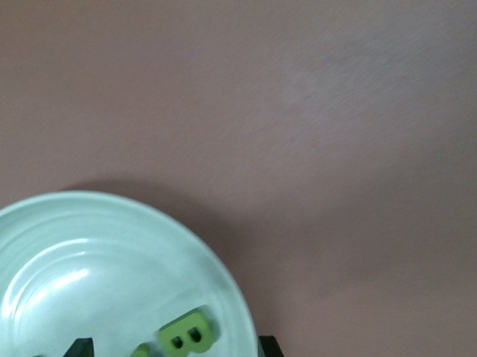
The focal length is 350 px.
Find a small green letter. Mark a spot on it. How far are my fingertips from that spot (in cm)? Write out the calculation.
Where the fingertips would meet: at (177, 347), depth ≈ 16.4 cm
Small green letter: at (189, 333), depth ≈ 21.1 cm
Forward = object depth - fingertip depth = 21.1 - 16.4 = 4.7 cm
Right of the fingertips ≈ 0.4 cm
Down from the fingertips ≈ 0.9 cm
Straight-line distance = sqrt(forward^2 + right^2 + down^2) = sqrt(4.7^2 + 0.4^2 + 0.9^2) = 4.8 cm
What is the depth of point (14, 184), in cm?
21.9
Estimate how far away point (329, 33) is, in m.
0.196
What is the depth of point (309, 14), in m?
0.195
